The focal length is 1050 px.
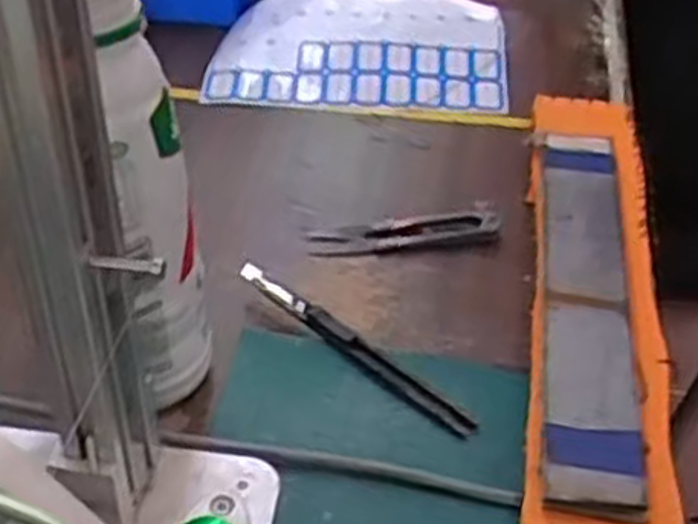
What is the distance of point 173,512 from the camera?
1.330ft

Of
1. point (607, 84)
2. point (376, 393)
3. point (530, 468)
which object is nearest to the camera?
point (530, 468)

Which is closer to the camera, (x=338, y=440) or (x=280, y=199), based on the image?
(x=338, y=440)

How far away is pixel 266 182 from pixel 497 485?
248 millimetres

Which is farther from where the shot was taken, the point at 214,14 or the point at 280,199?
the point at 214,14

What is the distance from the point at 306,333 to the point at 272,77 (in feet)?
0.777

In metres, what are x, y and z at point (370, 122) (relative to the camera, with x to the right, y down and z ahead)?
(0.013, -0.088, 0.666)

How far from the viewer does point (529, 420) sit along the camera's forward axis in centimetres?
45.6

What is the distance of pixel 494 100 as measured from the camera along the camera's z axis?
67.9cm

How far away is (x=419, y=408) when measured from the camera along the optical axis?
1.549ft

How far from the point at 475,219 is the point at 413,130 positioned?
10.5 cm

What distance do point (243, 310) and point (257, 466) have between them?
0.432 ft

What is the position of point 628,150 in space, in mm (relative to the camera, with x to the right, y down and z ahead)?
(160, -64, 611)

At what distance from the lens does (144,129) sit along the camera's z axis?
385 mm

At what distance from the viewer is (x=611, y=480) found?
1.351 ft

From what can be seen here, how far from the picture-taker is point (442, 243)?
569mm

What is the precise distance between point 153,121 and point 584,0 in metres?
0.487

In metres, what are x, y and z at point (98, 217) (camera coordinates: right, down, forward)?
(-0.078, -0.014, 0.322)

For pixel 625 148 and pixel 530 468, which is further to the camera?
pixel 625 148

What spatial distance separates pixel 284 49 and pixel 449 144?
134 millimetres

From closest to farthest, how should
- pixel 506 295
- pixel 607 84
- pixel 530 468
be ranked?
1. pixel 530 468
2. pixel 506 295
3. pixel 607 84

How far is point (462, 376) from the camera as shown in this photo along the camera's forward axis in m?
0.489

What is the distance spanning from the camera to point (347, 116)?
0.670 metres
